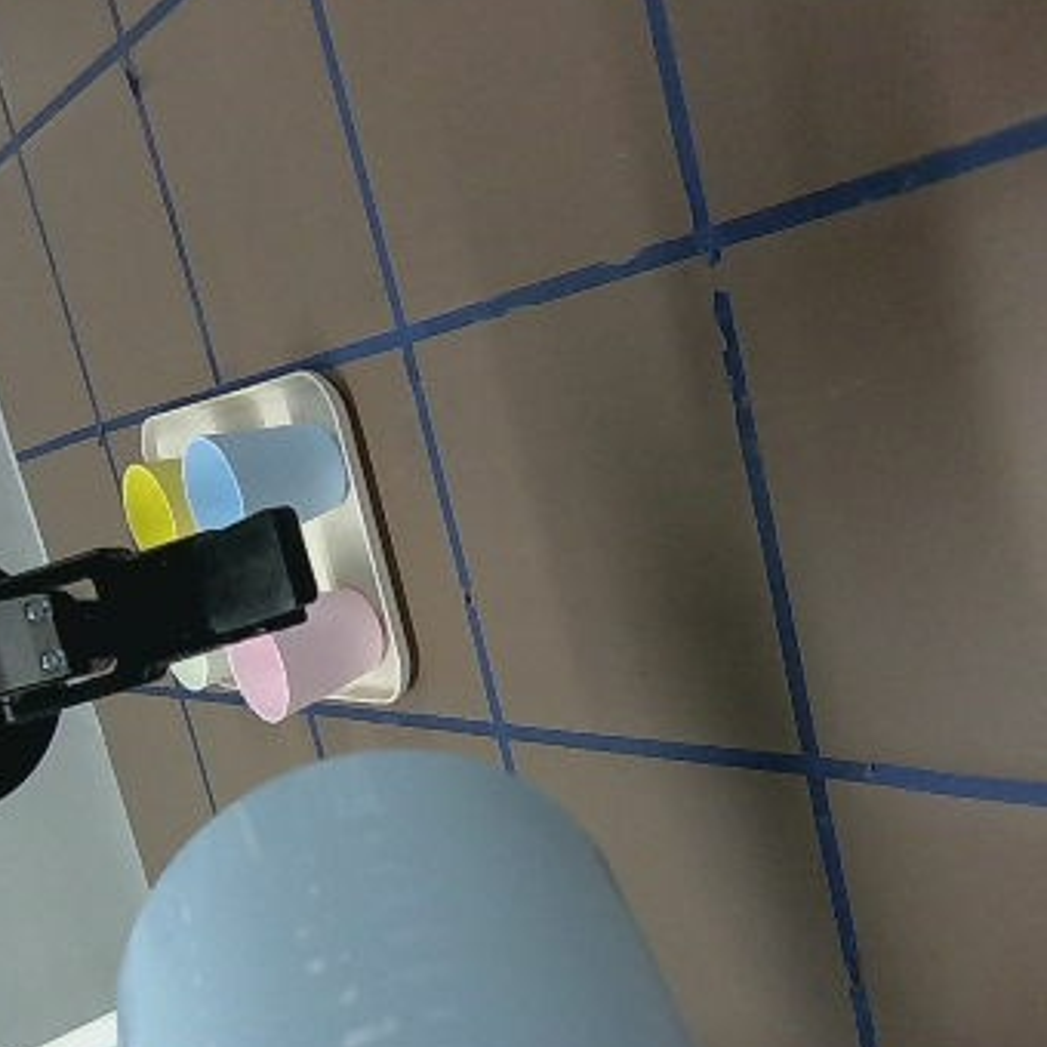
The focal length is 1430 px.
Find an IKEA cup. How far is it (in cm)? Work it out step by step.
Location: (244, 472)
Opposite edges: (185, 483), (347, 467)
Apparent size = √((347 - 185)² + (483 - 467)²) = 163 px
Real size ≈ 10.1 cm
Depth = focal length · real size / apparent size = 1430 · 10.1 / 163 = 88.6 cm
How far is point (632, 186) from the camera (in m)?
0.63
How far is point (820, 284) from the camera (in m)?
0.56
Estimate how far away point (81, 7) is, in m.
0.98
